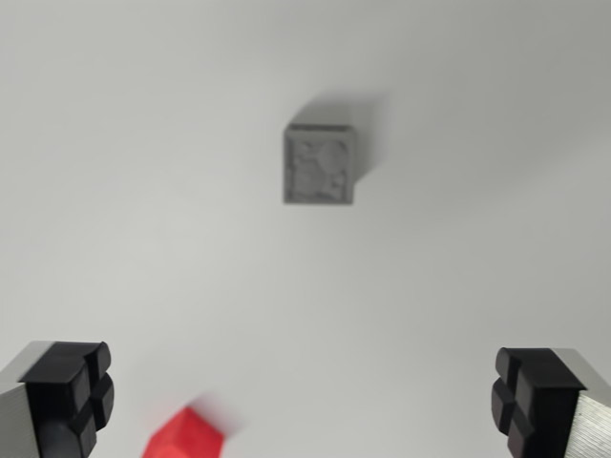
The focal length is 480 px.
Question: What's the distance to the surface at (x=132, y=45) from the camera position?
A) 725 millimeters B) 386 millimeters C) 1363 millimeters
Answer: B) 386 millimeters

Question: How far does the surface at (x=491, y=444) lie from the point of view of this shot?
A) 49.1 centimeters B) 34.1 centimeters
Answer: A) 49.1 centimeters

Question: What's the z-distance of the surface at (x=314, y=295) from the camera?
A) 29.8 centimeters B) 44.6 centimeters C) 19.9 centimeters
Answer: B) 44.6 centimeters

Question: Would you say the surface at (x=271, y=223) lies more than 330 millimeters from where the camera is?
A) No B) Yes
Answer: B) Yes

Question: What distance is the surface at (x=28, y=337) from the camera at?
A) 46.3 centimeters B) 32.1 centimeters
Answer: A) 46.3 centimeters

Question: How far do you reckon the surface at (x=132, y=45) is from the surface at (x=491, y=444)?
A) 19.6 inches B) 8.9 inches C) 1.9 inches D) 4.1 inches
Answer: A) 19.6 inches

